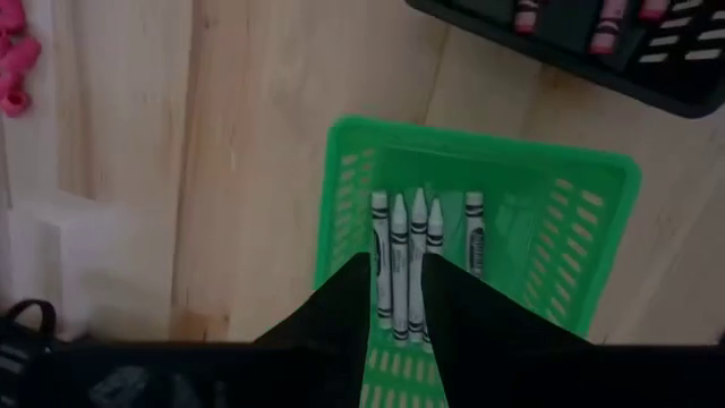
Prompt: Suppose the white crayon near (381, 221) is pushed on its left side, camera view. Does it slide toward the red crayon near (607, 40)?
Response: yes

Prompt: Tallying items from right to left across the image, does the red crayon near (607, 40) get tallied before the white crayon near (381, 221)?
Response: yes

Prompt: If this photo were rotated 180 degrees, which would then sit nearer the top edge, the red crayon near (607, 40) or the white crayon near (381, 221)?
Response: the white crayon

